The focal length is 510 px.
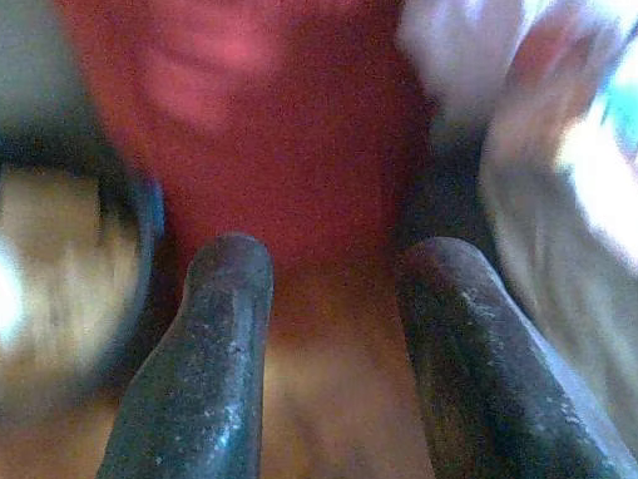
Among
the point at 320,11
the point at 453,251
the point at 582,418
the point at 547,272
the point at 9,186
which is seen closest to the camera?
the point at 582,418

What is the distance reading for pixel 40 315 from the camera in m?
0.556

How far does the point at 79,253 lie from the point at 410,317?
1.861 feet

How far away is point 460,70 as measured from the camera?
0.412 metres

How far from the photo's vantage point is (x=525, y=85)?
1.327ft

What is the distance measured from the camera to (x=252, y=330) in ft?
0.239

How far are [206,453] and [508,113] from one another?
42.1cm

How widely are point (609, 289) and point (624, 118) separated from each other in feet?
0.498

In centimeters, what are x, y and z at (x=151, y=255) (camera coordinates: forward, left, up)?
(46.5, 15.7, -1.5)

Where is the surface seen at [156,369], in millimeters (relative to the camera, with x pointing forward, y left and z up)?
(65, 21, -17)

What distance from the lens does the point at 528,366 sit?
0.064m

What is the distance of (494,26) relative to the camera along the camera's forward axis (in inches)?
14.59

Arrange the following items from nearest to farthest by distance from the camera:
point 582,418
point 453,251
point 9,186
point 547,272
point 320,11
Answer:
point 582,418
point 453,251
point 320,11
point 547,272
point 9,186

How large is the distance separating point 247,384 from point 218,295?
0.017 m

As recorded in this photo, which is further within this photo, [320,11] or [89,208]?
[89,208]

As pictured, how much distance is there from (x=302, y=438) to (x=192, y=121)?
429 millimetres

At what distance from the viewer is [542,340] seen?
2.76 inches

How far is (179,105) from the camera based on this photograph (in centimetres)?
44.1

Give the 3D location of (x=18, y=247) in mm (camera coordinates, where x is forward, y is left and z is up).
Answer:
(561, 345, -9)

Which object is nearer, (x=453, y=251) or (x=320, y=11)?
(x=453, y=251)

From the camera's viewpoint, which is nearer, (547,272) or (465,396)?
(465,396)

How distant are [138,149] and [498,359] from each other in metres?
0.485

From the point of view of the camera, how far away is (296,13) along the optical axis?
386 mm
